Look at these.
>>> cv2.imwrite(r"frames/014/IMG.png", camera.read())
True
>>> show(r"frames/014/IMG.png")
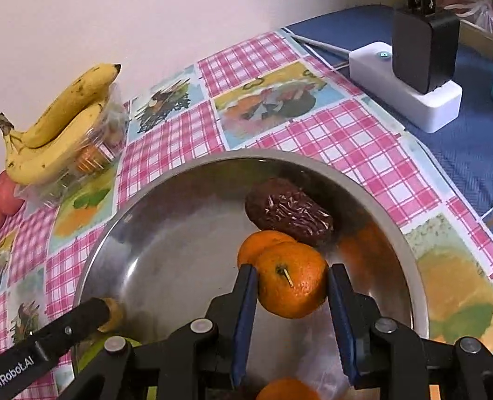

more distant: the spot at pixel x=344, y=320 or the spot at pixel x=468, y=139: The spot at pixel x=468, y=139
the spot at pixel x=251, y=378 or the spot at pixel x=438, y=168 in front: The spot at pixel x=251, y=378
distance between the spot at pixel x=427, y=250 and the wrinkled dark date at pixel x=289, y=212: 9.1 cm
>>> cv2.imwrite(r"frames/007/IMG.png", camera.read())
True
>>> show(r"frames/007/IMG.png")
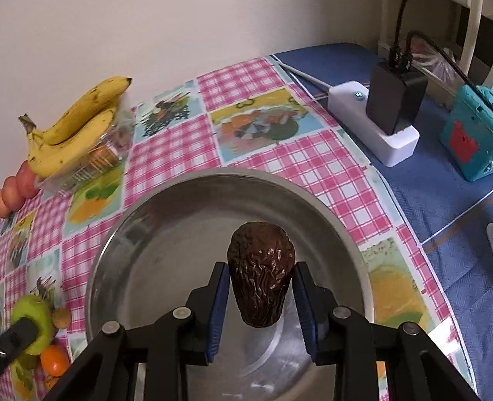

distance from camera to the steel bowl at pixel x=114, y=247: 19.8 cm
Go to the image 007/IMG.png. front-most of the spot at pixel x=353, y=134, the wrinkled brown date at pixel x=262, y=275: The wrinkled brown date at pixel x=262, y=275
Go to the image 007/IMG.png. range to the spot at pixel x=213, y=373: 15.0 cm
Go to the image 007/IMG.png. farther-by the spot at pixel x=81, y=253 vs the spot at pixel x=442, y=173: 4.9 cm
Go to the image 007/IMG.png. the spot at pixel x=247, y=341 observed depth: 16.0 cm
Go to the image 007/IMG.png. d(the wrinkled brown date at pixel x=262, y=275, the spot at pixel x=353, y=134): 20.6 cm
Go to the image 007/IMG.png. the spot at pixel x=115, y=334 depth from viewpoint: 6.4 cm
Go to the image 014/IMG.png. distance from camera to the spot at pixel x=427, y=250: 15.0 cm
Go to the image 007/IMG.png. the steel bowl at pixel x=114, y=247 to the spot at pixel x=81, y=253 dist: 8.7 cm
